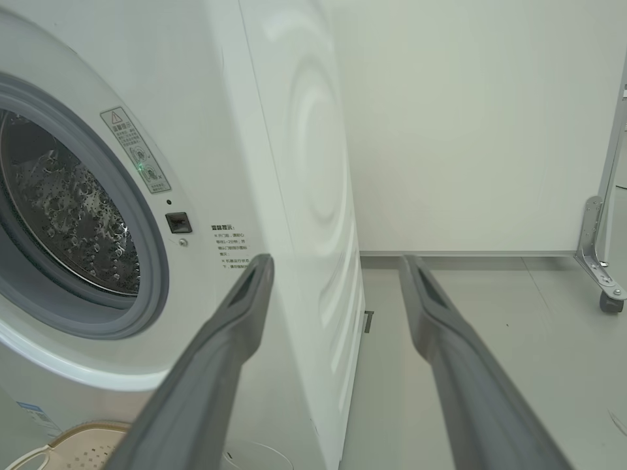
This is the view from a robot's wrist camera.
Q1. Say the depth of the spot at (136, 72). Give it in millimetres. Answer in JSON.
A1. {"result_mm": 246}

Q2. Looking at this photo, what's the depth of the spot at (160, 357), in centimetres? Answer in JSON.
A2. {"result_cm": 42}

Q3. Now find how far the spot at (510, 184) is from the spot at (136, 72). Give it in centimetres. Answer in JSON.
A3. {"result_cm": 83}

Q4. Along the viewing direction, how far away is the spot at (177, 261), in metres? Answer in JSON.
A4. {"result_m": 0.34}

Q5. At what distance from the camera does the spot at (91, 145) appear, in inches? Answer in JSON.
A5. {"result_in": 12}

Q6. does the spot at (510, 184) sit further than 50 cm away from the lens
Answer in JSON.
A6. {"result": true}

